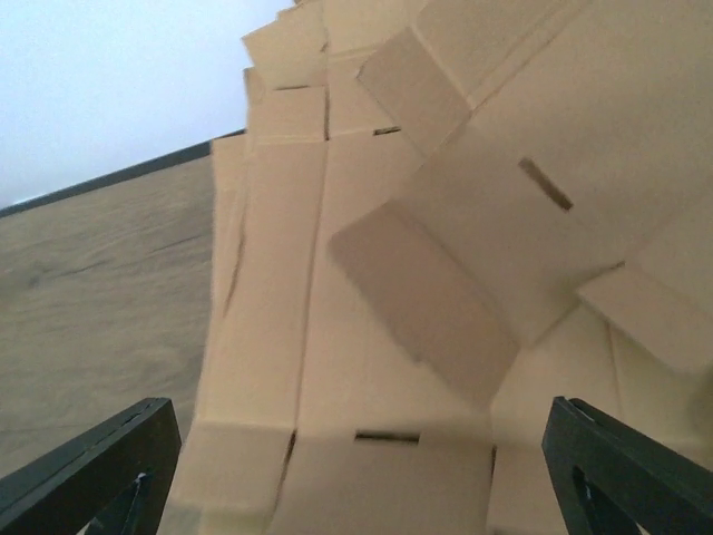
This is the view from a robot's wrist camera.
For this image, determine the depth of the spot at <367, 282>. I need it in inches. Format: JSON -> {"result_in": 6.4}
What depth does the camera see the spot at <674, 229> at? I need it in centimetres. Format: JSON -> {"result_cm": 17.6}
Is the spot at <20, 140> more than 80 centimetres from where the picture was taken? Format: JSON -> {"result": false}
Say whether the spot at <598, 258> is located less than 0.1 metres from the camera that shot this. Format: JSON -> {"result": false}
